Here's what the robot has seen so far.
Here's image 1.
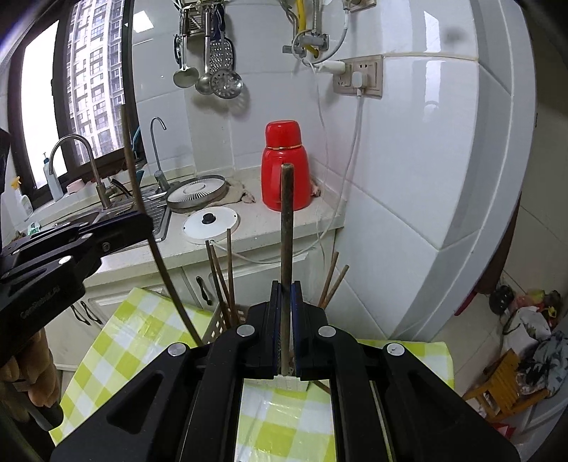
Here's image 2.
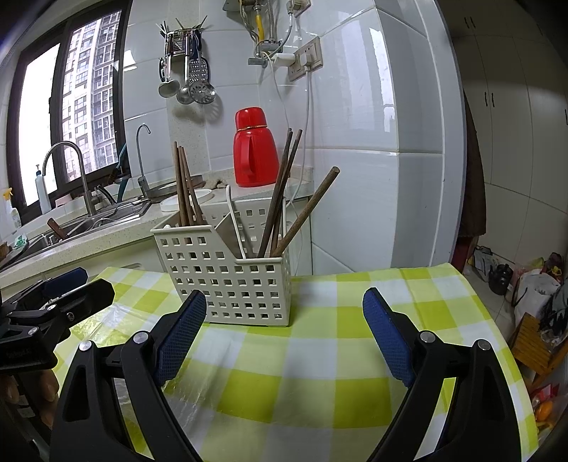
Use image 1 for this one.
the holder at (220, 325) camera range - 28.8 cm
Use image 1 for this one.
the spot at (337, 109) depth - 47.1 cm
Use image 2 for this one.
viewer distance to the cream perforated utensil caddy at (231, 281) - 23.9 cm
